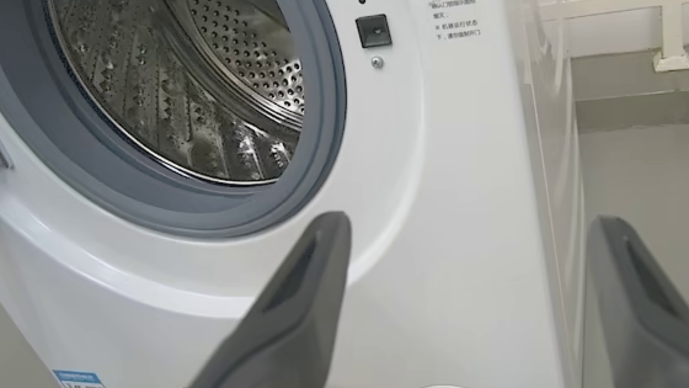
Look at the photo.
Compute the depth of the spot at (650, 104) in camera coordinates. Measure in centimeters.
The spot at (650, 104) sits about 103.2 centimeters away.
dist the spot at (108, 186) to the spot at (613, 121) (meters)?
0.872 meters or so.
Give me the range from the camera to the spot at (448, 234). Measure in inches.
Looks like 17.8 inches.
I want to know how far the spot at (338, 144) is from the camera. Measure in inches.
Looks like 18.4 inches.
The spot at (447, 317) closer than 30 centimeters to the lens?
No.
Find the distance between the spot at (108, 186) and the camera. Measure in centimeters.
The camera is 58.0 centimeters from the spot at (108, 186).
